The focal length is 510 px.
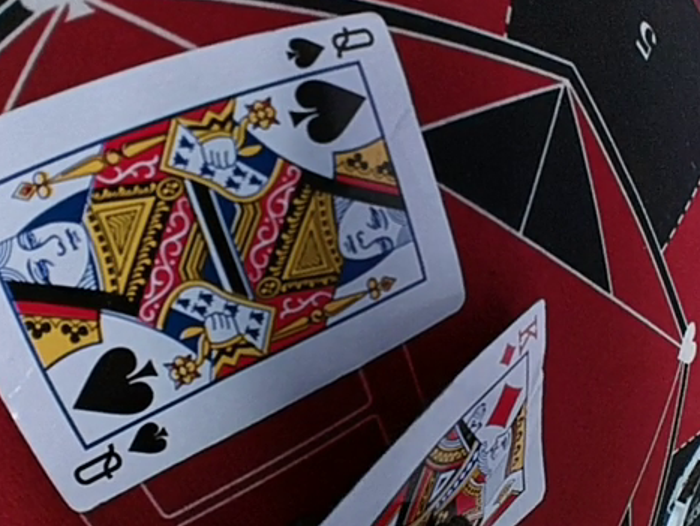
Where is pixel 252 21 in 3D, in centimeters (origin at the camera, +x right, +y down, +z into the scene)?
(-1.7, -4.1, 7.9)

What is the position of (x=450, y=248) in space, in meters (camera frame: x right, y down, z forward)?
(0.020, -0.003, 0.100)

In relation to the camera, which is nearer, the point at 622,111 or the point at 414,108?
the point at 414,108

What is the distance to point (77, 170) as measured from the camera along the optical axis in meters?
0.068

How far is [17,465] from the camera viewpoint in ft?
0.217

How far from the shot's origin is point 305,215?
0.280ft

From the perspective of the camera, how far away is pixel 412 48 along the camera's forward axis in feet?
0.305

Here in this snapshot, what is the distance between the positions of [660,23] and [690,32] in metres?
0.025

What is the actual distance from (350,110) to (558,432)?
0.098 m

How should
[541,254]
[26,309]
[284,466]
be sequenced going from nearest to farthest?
[26,309] < [284,466] < [541,254]

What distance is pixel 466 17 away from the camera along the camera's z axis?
0.323 ft

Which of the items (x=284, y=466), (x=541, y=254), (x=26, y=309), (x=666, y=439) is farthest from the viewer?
(x=666, y=439)

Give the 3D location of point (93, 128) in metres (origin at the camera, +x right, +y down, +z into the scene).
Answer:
(-0.039, -0.020, 0.069)

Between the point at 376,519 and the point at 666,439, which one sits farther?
the point at 666,439

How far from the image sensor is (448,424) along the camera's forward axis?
8.0cm

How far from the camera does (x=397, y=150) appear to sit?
0.093 meters

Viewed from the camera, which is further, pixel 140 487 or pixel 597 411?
pixel 597 411

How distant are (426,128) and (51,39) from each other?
0.069 metres

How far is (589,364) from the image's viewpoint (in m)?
0.127

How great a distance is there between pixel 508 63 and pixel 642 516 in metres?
0.171

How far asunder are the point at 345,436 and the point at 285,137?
0.182ft

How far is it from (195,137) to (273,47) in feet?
0.067

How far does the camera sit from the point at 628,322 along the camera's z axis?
135mm
